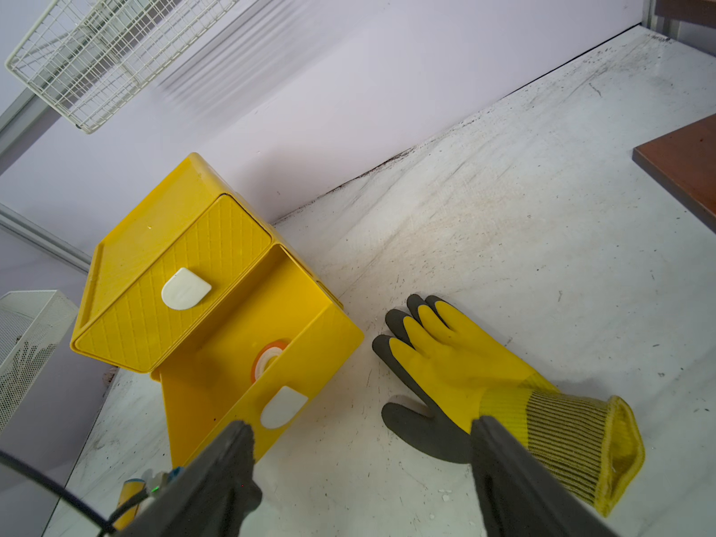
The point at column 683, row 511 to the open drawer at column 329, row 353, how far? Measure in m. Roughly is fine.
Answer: About 0.26 m.
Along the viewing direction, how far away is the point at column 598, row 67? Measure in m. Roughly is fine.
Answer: About 0.44 m.
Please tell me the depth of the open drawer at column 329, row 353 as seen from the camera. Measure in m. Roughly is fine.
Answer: About 0.28 m.
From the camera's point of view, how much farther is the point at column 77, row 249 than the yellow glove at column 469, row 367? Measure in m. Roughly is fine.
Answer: About 0.43 m.
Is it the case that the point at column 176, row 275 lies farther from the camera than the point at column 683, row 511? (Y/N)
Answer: Y.
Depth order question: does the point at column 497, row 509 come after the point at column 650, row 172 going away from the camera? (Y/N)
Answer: N.
